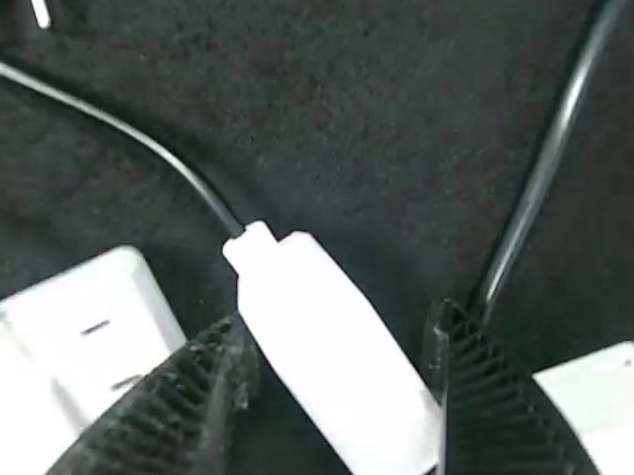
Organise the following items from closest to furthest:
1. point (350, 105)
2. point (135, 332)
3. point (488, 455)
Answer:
point (488, 455) → point (135, 332) → point (350, 105)

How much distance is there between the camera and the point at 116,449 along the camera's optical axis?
0.294 ft

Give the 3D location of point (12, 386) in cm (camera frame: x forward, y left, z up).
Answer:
(10.6, 5.4, -2.7)

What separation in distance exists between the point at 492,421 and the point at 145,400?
0.186 ft

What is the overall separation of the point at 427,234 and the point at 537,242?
1.04 inches

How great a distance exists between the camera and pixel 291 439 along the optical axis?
13.9 centimetres

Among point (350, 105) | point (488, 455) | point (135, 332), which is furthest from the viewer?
point (350, 105)

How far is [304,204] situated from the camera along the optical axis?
0.428 ft

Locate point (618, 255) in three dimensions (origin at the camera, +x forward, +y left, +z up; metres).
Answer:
(0.143, -0.071, -0.004)

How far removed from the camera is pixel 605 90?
0.446ft

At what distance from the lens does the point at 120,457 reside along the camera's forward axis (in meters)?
0.09

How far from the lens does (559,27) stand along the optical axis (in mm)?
132

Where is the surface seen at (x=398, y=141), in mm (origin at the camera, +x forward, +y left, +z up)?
(131, -18, 21)

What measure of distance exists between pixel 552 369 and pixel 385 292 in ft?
0.14

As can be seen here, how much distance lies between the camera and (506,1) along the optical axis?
130 mm

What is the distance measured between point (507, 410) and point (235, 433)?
2.55 inches

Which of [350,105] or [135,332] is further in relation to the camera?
[350,105]

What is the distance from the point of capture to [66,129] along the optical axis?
12.1 centimetres

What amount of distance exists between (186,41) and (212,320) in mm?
58

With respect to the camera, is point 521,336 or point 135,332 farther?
point 521,336

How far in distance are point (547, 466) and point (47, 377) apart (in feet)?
0.28

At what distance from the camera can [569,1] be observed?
131 millimetres
